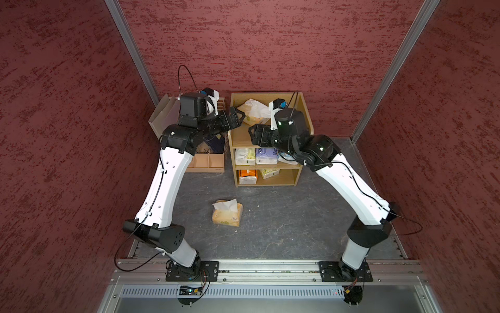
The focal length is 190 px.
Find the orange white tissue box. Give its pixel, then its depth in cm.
(247, 177), 94.5 cm
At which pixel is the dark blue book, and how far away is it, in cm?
(216, 146), 106.4 cm
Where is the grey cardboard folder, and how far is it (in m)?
(154, 121), 0.869 m
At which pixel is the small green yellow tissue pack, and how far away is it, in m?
(272, 172), 0.989 m
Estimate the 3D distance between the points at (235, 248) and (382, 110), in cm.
101.6
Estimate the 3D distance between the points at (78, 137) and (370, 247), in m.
0.907
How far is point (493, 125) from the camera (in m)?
0.539
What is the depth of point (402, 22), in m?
0.775
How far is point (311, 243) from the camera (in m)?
0.829
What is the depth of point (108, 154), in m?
0.715
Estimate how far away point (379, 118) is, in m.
1.037
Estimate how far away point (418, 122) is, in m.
0.786
